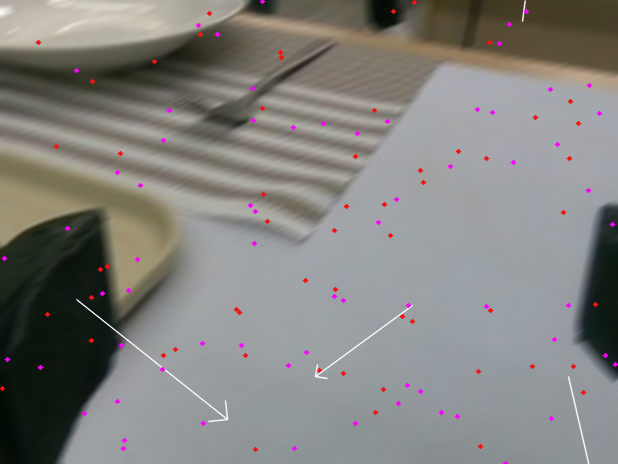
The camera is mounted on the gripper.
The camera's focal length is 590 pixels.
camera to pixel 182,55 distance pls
40.8cm
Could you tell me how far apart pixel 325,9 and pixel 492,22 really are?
169.3cm
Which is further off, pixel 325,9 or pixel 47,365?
Pixel 325,9
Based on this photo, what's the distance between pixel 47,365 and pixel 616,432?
16.2cm
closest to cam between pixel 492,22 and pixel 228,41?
Pixel 228,41
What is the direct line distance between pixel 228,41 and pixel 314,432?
34.0cm
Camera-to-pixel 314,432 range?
16.7cm
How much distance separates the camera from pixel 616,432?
17.0cm
